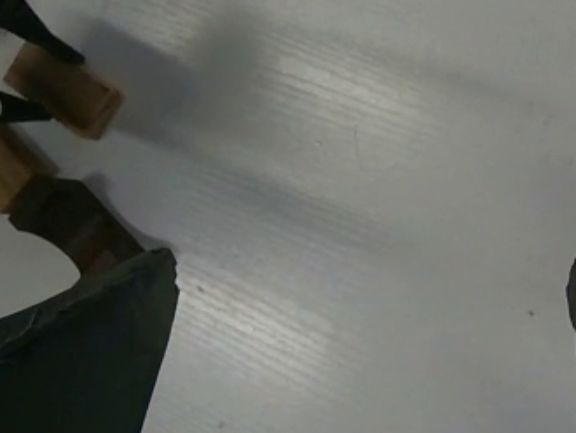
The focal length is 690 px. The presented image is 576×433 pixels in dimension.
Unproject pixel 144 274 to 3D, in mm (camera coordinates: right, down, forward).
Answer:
(-27, 11, 139)

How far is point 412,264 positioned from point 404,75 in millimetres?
91

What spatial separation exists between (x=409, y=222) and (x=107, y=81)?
18.0 centimetres

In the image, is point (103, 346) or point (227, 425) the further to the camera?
point (227, 425)

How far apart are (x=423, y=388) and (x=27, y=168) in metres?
0.232

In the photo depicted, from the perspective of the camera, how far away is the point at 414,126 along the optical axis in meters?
0.323

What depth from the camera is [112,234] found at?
36.1 centimetres

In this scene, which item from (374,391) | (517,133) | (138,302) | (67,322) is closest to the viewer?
(67,322)

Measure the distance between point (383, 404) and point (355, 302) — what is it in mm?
49

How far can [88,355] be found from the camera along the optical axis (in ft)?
0.380

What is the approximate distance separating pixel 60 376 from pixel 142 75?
0.287m

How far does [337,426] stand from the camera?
33.3 centimetres

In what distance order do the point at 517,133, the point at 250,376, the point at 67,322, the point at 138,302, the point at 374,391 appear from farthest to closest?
the point at 250,376 > the point at 374,391 > the point at 517,133 > the point at 138,302 > the point at 67,322

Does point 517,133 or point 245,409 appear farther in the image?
point 245,409

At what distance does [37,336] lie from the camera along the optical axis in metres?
0.103

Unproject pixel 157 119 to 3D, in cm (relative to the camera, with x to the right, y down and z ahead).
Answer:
(-6.6, -5.1, 37.0)

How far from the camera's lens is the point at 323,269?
33.7 centimetres

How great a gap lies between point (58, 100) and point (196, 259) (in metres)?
0.111

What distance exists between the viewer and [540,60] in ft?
0.994

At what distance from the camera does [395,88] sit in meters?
0.326

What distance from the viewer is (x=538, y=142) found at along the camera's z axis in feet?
0.993

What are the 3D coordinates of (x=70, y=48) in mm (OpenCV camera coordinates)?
(-110, -87, 367)

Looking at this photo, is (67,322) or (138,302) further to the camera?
(138,302)
